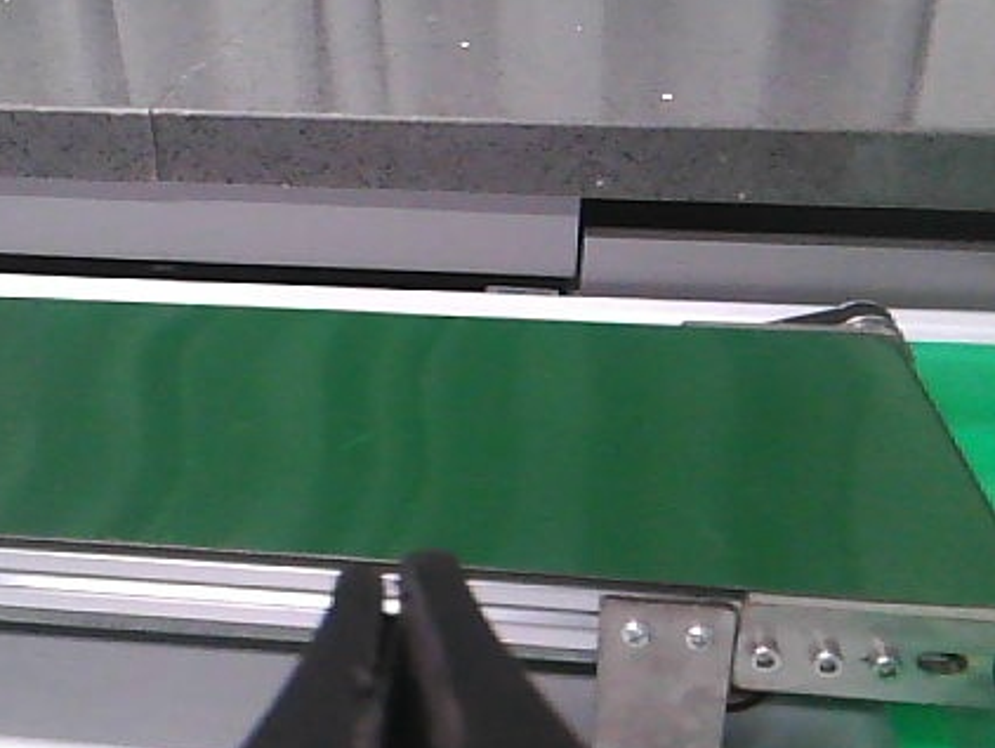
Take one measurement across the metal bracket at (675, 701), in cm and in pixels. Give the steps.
True size ≈ 3.3 cm
Edges: (595, 695), (725, 706)
Apparent size = √((725 − 595)² + (706 − 695)²) = 130 px
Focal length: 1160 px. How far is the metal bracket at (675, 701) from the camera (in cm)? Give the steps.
Distance from the camera = focal length × true size ÷ apparent size = 1160 × 3.3 ÷ 130 = 29.4 cm
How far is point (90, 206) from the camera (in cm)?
62.5
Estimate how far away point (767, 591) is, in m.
0.292
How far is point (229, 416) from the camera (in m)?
0.371
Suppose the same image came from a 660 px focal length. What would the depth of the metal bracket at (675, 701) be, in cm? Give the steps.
Distance from the camera = focal length × true size ÷ apparent size = 660 × 3.3 ÷ 130 = 16.8 cm
